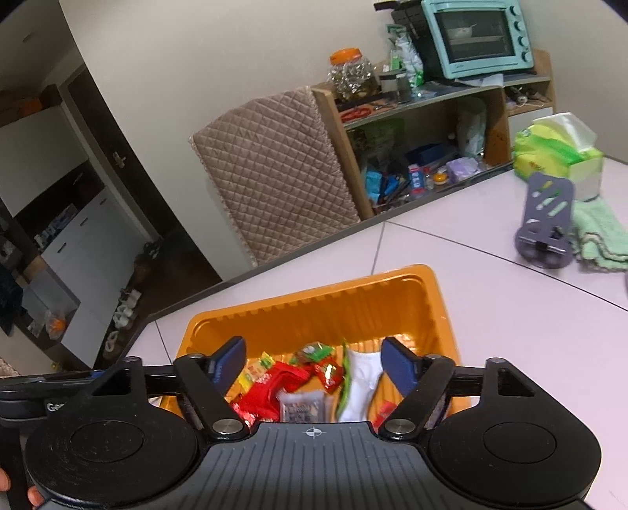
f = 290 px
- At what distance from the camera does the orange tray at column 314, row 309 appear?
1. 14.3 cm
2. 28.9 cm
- 2. 28.9 cm
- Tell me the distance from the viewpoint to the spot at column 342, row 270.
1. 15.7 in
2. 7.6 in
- 1. 15.7 in
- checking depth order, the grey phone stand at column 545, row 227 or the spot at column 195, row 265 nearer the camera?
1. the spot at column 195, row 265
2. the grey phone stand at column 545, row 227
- 2. the grey phone stand at column 545, row 227
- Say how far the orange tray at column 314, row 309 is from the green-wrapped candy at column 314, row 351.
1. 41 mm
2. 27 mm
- 1. 41 mm
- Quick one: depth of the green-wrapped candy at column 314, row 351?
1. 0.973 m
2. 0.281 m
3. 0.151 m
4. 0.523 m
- 2. 0.281 m
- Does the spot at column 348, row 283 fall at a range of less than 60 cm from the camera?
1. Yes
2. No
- 1. Yes
